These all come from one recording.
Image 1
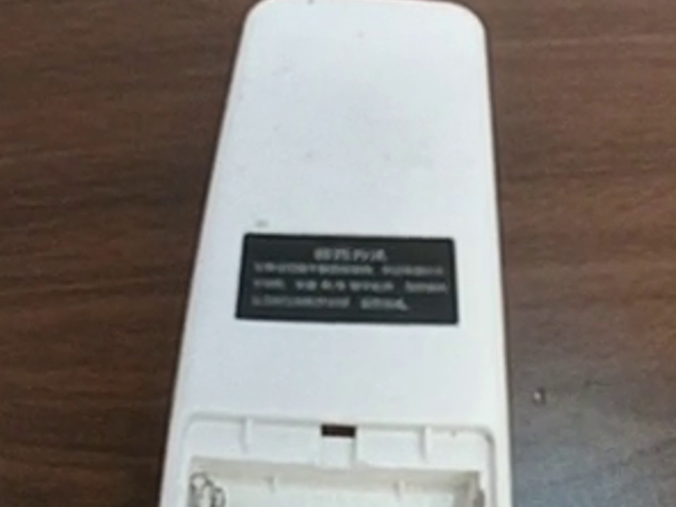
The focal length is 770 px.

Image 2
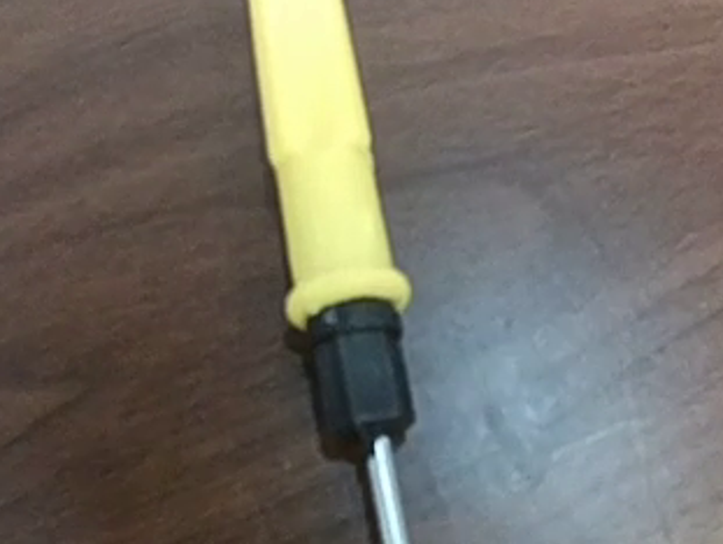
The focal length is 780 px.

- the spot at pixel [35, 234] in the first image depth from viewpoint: 15.4 cm.
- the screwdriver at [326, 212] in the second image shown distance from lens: 11.8 cm.
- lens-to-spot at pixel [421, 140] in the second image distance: 14.0 cm.
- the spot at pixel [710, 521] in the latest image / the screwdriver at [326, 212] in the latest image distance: 7.9 cm.
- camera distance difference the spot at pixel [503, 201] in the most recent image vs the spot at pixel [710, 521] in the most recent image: 2.2 cm.
